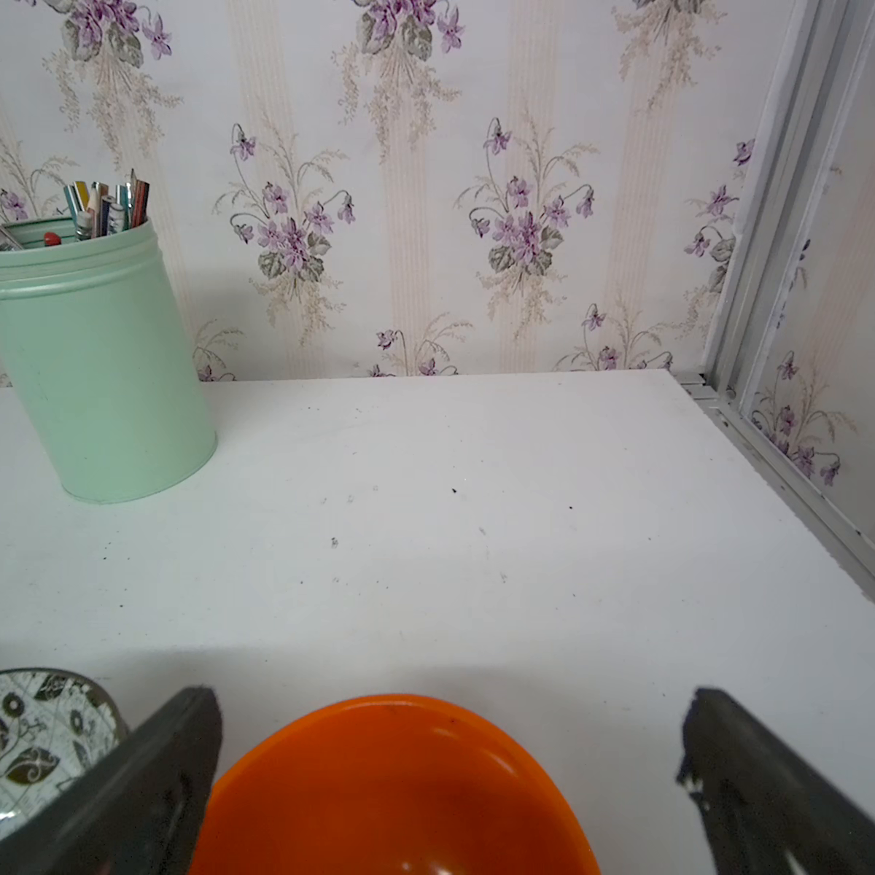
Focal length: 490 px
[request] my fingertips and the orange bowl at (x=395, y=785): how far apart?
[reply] ~8 cm
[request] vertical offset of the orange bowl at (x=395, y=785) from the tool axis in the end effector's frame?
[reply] 8 cm down
